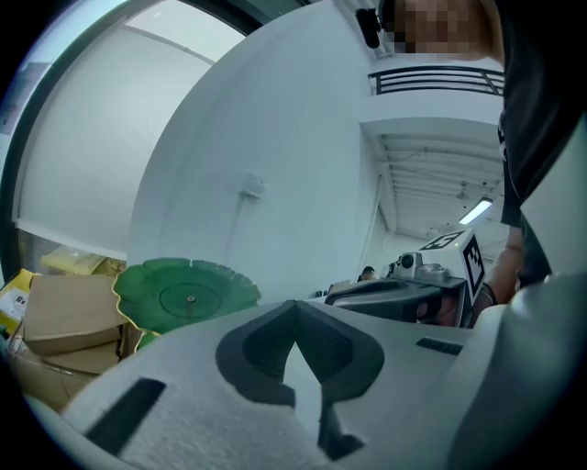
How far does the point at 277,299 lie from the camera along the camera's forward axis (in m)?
0.798

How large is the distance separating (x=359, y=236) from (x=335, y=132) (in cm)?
129.2

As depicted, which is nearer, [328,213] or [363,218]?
[328,213]

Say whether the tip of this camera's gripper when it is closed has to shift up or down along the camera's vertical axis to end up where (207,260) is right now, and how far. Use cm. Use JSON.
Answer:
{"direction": "down", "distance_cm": 5.3}

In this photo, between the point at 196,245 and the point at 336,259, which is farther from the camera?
the point at 336,259

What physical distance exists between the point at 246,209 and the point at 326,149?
0.696 metres

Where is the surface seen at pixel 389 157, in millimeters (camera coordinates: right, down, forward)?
(1474, -1154, 1736)

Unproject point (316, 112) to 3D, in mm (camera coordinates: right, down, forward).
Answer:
(145, -752, 703)

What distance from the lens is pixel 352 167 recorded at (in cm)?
117.2

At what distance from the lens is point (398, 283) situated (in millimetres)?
131

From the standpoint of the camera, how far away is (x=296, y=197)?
741 mm

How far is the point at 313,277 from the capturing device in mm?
1046

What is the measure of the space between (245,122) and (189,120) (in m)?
0.216

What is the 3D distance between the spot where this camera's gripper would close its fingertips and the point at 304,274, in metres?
0.878

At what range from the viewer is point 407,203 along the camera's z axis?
9.233ft

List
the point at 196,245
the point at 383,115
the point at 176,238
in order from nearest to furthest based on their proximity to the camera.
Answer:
the point at 176,238
the point at 196,245
the point at 383,115

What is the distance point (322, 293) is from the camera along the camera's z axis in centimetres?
113.5

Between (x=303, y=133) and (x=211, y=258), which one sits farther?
(x=303, y=133)

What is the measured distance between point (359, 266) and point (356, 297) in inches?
84.78

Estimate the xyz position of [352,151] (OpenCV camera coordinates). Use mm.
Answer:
(548, -747, 1126)

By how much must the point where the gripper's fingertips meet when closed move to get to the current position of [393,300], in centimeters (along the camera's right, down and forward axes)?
(7.2, 0.1, -2.0)

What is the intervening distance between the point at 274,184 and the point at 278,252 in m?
0.351

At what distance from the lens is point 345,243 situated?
53.95 inches

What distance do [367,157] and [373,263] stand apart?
348.3cm

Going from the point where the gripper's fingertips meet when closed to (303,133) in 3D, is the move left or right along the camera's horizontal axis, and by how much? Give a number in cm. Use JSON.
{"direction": "right", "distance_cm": 4.4}

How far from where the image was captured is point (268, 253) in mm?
682

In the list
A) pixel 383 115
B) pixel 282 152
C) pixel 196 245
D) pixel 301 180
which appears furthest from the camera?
pixel 383 115
